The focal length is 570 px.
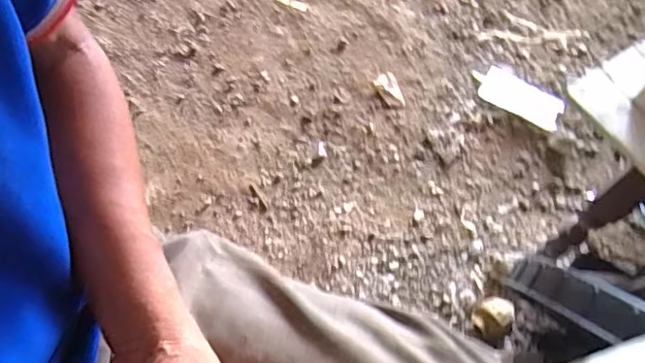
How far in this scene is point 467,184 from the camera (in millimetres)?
953

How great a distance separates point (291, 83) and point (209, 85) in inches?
5.57

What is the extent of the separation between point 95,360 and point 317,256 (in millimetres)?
453

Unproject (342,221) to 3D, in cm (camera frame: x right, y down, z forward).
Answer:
(3.2, 6.1, 88.9)

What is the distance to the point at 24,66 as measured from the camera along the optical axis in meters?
0.281

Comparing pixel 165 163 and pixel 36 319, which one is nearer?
pixel 36 319

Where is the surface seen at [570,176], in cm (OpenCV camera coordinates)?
(42.5, -1.0, 97.8)

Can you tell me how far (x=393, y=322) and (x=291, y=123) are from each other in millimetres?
527

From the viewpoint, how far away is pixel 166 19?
1.038 meters

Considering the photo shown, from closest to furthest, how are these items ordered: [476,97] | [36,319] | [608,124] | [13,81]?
[13,81] → [36,319] → [608,124] → [476,97]

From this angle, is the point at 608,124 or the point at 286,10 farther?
the point at 286,10

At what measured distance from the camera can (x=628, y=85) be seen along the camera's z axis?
0.651 metres

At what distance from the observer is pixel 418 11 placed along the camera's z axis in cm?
110.7

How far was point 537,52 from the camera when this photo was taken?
1105 millimetres

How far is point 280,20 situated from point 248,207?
0.382 m

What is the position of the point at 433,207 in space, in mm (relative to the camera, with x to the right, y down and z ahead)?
(178, 40, 923)

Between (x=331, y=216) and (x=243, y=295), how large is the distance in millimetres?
406

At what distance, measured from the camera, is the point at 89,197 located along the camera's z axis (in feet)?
1.317

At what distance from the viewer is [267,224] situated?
0.874m

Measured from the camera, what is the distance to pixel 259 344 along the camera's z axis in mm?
462

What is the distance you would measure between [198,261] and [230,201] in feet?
1.238

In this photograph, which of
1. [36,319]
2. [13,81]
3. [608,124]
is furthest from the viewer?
[608,124]

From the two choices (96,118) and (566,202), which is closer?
(96,118)
